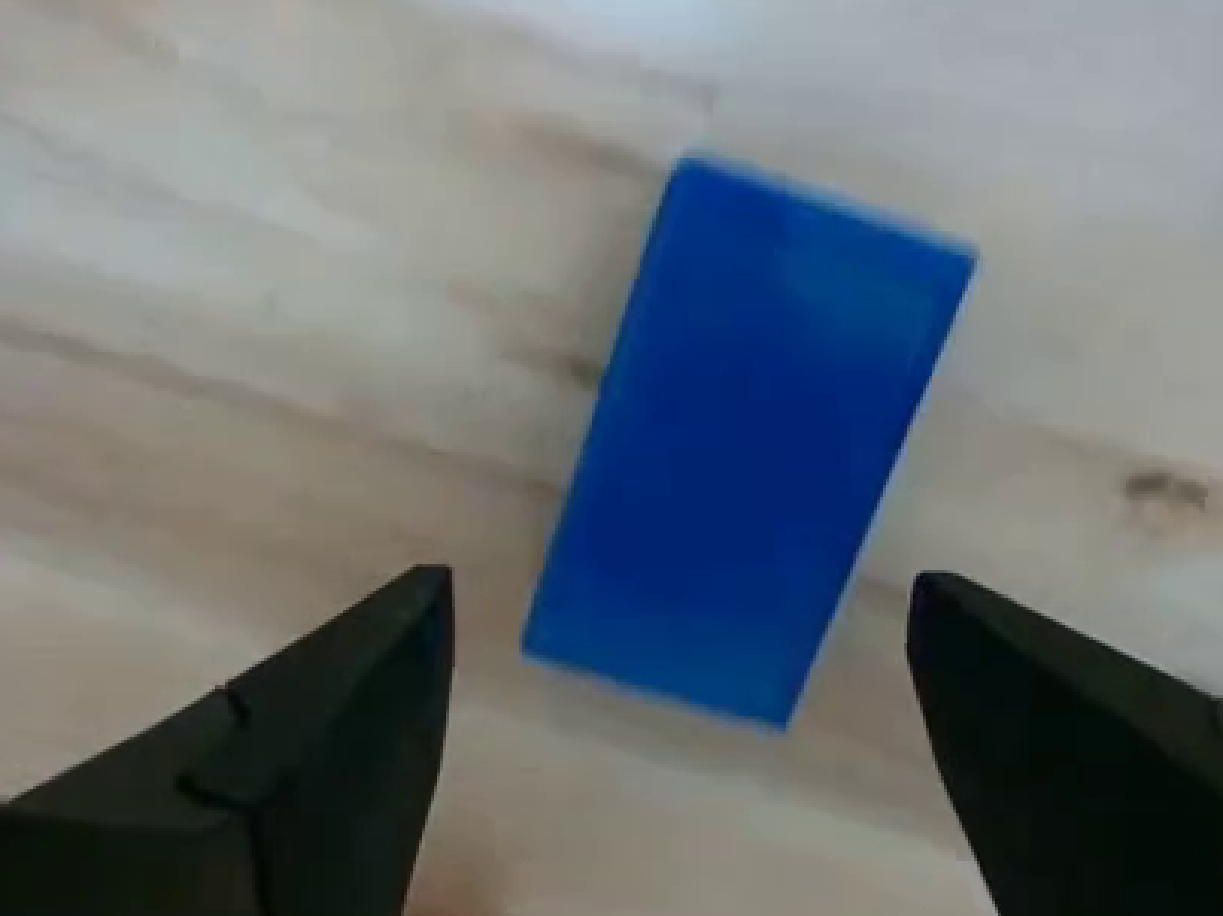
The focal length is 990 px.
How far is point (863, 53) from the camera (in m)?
0.117
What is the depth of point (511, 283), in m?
0.125
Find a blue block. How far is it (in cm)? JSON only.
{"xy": [745, 438], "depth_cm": 11.3}
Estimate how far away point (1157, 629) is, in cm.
13.2
